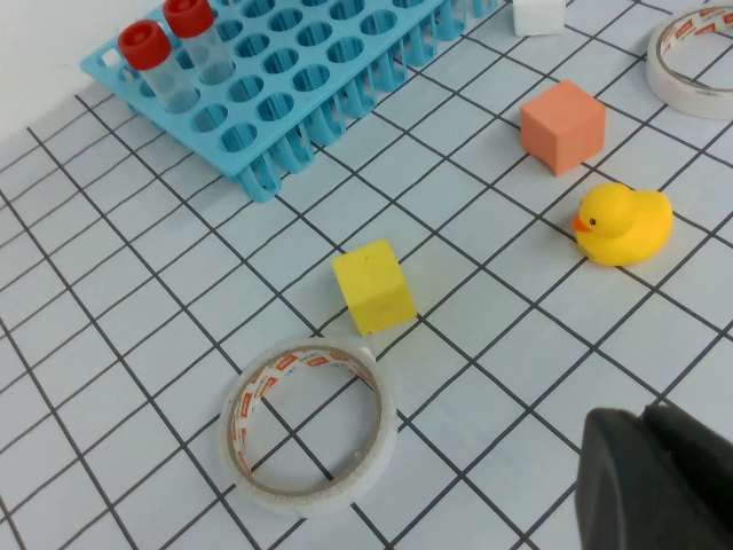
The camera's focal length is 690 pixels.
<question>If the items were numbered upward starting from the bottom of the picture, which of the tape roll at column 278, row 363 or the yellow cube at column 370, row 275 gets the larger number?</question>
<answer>the yellow cube</answer>
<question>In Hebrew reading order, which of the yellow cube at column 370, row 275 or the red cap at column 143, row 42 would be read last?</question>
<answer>the red cap</answer>
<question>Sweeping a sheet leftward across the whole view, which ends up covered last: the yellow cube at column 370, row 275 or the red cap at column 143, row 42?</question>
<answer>the red cap</answer>
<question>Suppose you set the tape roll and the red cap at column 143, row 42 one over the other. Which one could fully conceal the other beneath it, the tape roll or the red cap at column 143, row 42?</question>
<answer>the tape roll</answer>
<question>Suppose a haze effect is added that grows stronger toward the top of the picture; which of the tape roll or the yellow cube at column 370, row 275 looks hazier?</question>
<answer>the yellow cube</answer>
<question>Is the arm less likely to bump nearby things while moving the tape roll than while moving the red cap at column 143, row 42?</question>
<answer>no</answer>
